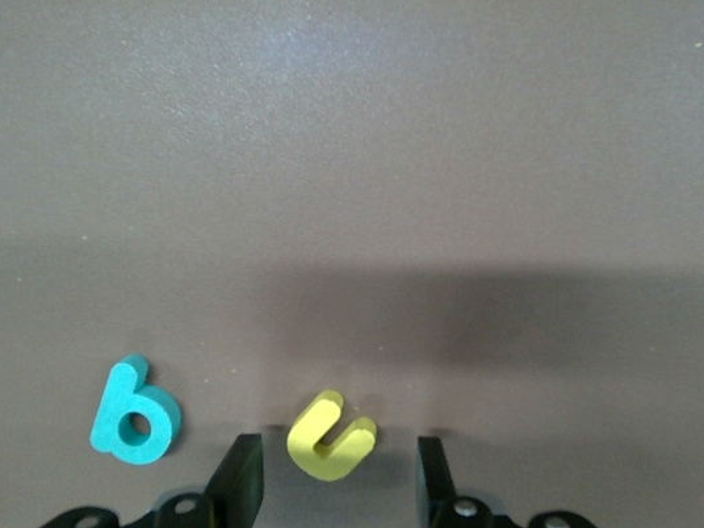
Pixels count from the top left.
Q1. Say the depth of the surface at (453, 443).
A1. Approximately 0.163 m.

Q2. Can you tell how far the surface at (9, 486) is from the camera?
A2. Approximately 0.177 m.

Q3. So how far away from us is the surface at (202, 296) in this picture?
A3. Approximately 0.161 m.

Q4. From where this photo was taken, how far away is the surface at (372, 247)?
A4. Approximately 0.155 m.

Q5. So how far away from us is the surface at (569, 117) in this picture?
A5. Approximately 0.145 m.

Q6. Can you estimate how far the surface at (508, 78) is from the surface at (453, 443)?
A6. Approximately 0.114 m.

